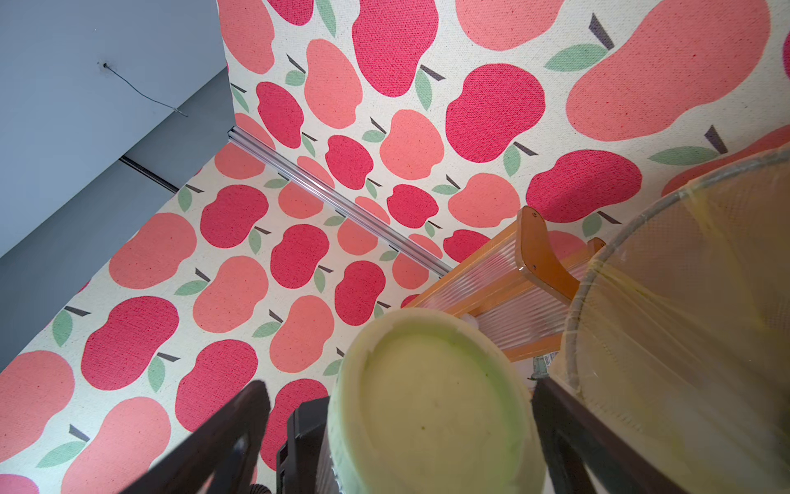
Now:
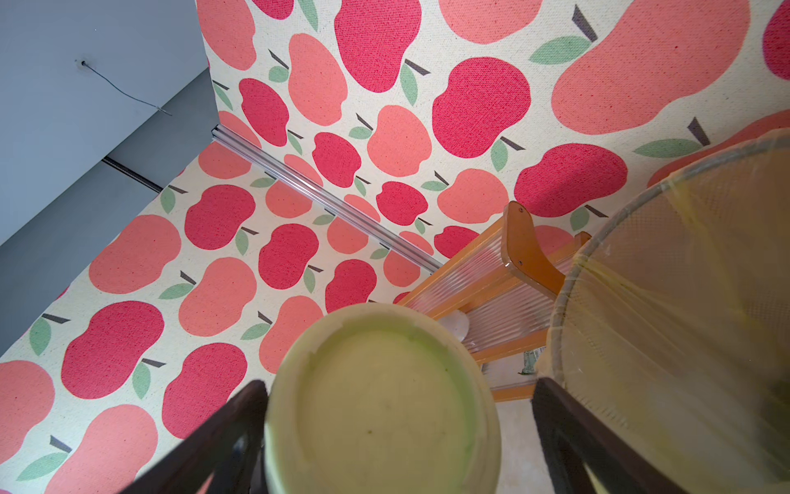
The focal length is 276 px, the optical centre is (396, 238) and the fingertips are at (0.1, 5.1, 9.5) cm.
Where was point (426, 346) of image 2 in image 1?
[467, 351]
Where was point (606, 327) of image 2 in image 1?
[621, 333]
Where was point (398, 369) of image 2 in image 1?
[443, 371]
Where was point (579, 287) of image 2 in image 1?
[594, 292]
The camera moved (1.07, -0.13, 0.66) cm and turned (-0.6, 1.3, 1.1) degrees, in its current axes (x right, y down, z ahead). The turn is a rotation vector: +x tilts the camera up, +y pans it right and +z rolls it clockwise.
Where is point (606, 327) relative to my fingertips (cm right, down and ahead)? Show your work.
Match in image 1: (621, 333)
Lens distortion: small
With the camera's turn undone = (621, 333) rotated by (0.6, -1.3, -1.1) degrees = (612, 324)
Parallax in x = 612 − 606 = 6 px, too small to triangulate
Estimated depth ≈ 25.5 cm
Right of the camera ≈ 19.3 cm
Down from the camera ≈ 7.7 cm
From the fingertips = (right, down, depth) − fingertips = (19.3, 7.7, 25.5) − (0.1, 5.1, 9.5) = (19.2, 2.6, 16.0) cm
If I closed now, would that point be between the fingertips? no
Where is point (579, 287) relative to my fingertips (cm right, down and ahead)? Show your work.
Match in image 1: (594, 292)
Lens distortion: small
With the camera's turn undone = (594, 292) rotated by (0.6, -1.3, -1.1) degrees = (585, 284)
Parallax in x = 585 − 579 = 6 px, too small to triangulate
Estimated depth ≈ 26.5 cm
Right of the camera ≈ 17.5 cm
Down from the camera ≈ 4.4 cm
From the fingertips = (right, down, depth) − fingertips = (17.5, 4.4, 26.5) − (0.1, 5.1, 9.5) = (17.4, -0.7, 17.0) cm
If I closed now, would that point be between the fingertips? no
